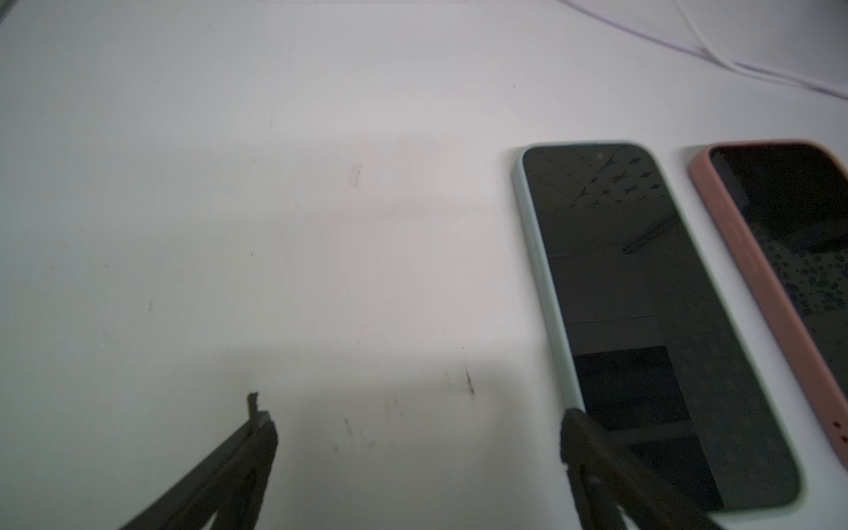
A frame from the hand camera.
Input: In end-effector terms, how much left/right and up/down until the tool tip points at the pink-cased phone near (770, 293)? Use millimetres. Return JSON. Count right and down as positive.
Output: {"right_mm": 153, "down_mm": -17}
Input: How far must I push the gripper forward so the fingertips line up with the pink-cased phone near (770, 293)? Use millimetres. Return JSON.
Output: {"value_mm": 47}
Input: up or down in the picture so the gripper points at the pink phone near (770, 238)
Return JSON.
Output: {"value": "up"}
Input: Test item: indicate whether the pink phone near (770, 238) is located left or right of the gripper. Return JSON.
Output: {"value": "right"}
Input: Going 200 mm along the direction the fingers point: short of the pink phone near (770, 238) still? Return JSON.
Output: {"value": false}
